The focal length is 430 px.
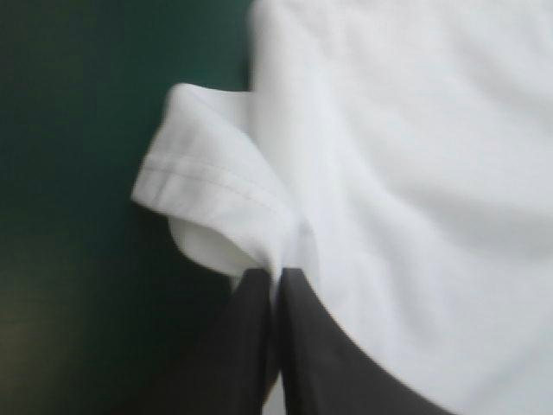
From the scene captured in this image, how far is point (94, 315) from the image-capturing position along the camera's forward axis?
172mm

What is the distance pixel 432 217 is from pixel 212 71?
0.394 ft

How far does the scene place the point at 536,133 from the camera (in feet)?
0.690

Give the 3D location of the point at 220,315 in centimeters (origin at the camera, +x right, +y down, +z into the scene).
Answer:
(-1.1, 2.7, 9.0)

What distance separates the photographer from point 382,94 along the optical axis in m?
0.204

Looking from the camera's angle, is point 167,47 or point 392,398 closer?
point 392,398

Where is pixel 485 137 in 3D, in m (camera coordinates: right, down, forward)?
(0.102, -0.023, 0.207)

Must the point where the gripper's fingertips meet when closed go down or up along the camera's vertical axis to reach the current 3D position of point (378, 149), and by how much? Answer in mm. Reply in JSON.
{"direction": "up", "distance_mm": 49}

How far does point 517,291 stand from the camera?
191mm

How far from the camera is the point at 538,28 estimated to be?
0.726 ft

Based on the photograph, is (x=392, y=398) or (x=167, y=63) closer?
(x=392, y=398)

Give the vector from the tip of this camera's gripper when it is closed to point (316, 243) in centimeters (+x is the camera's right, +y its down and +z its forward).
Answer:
(1.6, -0.8, 5.3)

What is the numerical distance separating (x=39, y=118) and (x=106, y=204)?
4.7 cm

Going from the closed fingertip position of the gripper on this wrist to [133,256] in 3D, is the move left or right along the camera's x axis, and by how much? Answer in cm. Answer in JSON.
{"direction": "left", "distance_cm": 5.9}

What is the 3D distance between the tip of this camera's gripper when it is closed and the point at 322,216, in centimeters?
6.5

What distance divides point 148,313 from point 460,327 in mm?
130

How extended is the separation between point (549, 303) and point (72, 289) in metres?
0.204

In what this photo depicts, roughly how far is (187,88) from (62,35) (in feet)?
0.194

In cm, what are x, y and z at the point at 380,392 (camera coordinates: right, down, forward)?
(1.6, 3.0, 6.4)

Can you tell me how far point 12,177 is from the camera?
0.176m

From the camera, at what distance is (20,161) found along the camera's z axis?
0.178m

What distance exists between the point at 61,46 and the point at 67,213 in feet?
0.244

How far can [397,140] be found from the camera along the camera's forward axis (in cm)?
19.9

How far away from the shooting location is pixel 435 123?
205 millimetres
